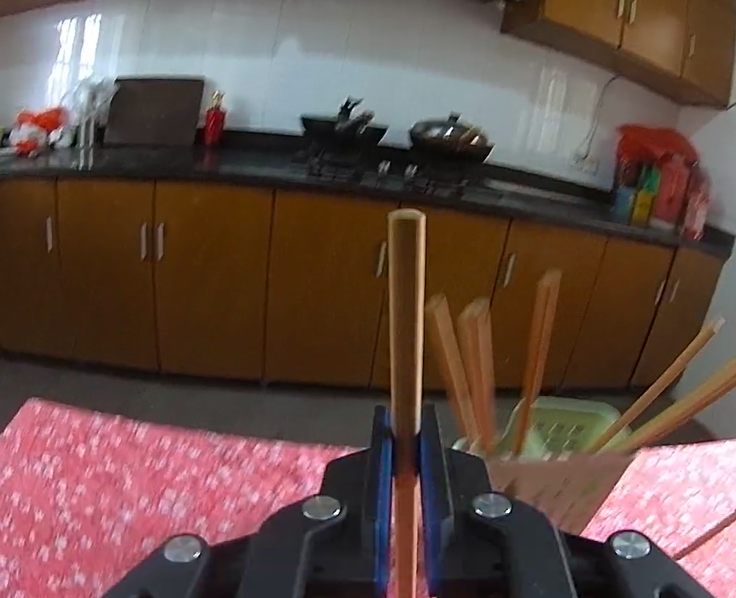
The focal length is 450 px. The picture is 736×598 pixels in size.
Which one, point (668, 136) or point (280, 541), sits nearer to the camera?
point (280, 541)

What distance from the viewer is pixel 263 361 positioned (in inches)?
59.39

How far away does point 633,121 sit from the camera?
1.870 m

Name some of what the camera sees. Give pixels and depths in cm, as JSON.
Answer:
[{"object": "red flowered worktop", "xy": [113, 491], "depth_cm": 33.5}, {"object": "perforated holder", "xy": [561, 461], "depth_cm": 26.5}]

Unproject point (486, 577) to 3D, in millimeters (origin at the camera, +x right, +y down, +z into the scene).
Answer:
(19, 47, 64)

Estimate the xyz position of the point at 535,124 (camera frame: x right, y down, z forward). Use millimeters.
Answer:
(751, -802, 1842)

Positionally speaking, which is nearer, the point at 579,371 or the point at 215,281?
the point at 215,281

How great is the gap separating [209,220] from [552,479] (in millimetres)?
1245

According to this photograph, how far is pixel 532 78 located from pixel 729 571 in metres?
1.989

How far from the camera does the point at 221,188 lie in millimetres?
1265

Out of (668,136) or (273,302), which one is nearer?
(273,302)

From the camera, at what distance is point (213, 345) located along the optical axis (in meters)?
1.461

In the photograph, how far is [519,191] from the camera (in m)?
1.778

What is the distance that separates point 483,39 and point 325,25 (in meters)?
0.679

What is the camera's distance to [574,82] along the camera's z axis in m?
1.779

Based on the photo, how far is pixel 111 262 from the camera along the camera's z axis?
1296 mm

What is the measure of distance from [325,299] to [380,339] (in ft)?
0.787

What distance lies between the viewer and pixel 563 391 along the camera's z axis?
69.62 inches
